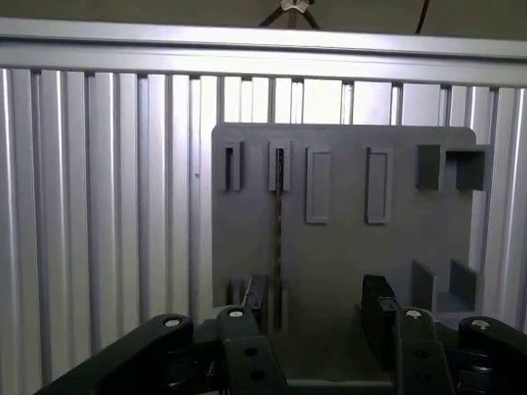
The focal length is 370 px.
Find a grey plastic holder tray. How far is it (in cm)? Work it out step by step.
Pixel: (377, 197)
Edge pixels: (213, 228), (469, 232)
Apparent span = √((469 - 213)² + (232 - 228)²) = 256 px
Real span ≈ 20.4 cm
Distance from the camera = focal length × real span / apparent span = 370 × 20.4 / 256 = 29.5 cm
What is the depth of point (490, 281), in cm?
30.5
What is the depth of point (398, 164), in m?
0.283
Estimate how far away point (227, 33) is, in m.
0.276
